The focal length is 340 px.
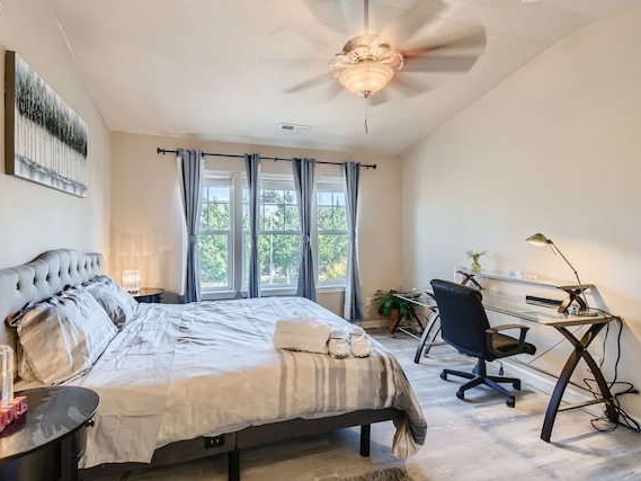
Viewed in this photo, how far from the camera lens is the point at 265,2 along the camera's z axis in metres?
2.27

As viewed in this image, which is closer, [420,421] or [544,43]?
[420,421]

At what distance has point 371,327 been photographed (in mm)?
4900

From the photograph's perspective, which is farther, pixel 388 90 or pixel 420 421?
pixel 388 90

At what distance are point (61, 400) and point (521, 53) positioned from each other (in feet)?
12.9

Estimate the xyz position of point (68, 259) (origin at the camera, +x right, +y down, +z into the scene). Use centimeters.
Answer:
(-171, 13, 227)

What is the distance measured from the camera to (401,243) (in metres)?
5.10

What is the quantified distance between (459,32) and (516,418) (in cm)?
293

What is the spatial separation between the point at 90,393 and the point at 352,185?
12.9 feet

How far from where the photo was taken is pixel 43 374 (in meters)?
1.55

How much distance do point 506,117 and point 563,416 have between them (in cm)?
262

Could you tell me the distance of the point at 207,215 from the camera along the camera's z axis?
429 centimetres

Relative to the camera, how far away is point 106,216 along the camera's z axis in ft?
11.9

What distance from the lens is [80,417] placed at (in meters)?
1.18

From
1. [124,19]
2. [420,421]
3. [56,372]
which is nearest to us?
[56,372]

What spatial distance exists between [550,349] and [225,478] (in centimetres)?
280

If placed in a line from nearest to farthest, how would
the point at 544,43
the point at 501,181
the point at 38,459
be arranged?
1. the point at 38,459
2. the point at 544,43
3. the point at 501,181

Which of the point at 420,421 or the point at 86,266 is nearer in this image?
the point at 420,421

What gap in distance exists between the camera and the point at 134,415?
59.7 inches

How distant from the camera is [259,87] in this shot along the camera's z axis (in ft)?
10.5

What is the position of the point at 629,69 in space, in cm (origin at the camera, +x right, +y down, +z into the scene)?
(216, -120, 247)

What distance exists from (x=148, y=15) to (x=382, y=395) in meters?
2.86

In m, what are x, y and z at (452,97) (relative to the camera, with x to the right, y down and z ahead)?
(1.37, -1.49, 3.61)
